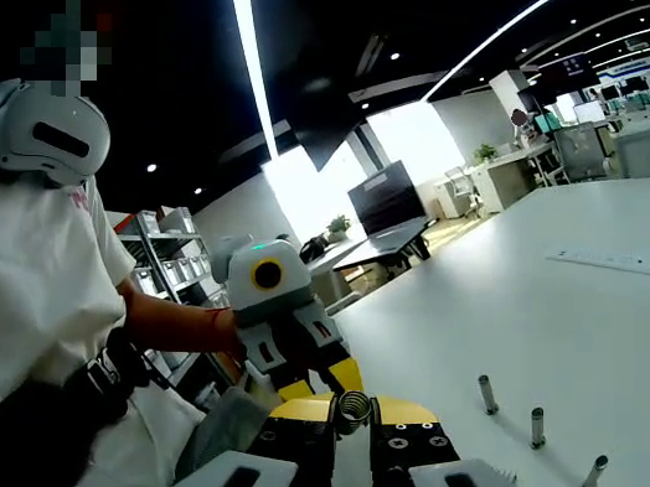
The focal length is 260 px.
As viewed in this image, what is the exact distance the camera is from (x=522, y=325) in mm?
307

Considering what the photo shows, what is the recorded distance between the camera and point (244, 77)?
2449 millimetres

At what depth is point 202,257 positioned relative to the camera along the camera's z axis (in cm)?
295.0

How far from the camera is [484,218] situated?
3.641 metres

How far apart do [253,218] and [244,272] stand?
427.0 centimetres

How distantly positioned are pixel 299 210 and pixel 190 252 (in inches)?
76.66

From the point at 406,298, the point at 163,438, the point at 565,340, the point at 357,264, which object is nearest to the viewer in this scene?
the point at 163,438

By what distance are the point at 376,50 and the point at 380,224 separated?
11.485 feet

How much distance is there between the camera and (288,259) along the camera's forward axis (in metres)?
0.216

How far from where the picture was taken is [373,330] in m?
0.582

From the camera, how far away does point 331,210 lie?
14.512 ft

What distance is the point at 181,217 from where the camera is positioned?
2616mm

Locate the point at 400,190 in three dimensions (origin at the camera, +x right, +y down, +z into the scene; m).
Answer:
(0.279, -0.205, 0.952)

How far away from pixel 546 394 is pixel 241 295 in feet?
1.108

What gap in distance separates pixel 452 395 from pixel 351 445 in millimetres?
153

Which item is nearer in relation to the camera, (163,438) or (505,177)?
(163,438)

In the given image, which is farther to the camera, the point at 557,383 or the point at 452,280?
the point at 452,280

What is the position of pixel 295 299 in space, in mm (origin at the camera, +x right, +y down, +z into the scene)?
(-26, 49, 228)

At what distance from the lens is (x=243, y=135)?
3.431 metres

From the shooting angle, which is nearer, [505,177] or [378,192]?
[378,192]

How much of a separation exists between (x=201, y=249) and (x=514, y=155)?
469.7cm

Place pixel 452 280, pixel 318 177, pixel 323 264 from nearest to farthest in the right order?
pixel 452 280, pixel 323 264, pixel 318 177

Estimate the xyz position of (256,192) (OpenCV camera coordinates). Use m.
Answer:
(-1.170, -0.874, 4.313)
